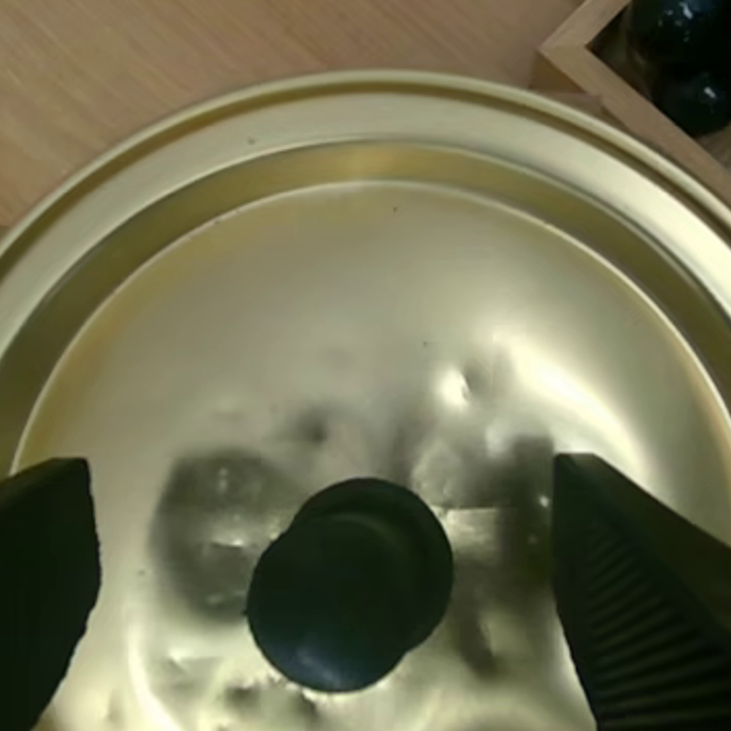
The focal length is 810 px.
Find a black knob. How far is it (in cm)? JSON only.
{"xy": [355, 582], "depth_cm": 10.7}
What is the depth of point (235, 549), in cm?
13.4
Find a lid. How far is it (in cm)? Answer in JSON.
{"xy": [427, 282], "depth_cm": 14.3}
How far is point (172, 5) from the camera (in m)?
0.23
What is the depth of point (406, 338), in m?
0.14
